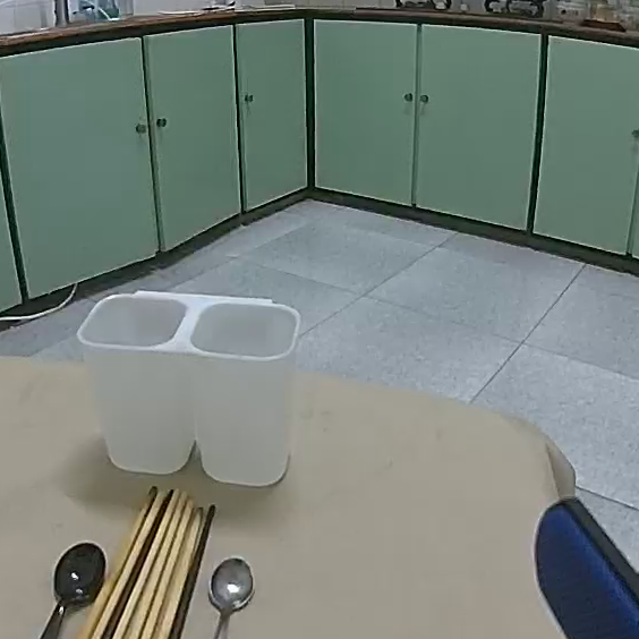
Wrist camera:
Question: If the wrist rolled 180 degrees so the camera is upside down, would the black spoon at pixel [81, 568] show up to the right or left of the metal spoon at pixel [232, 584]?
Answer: Right

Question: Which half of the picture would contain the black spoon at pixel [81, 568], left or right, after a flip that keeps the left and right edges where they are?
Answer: Left

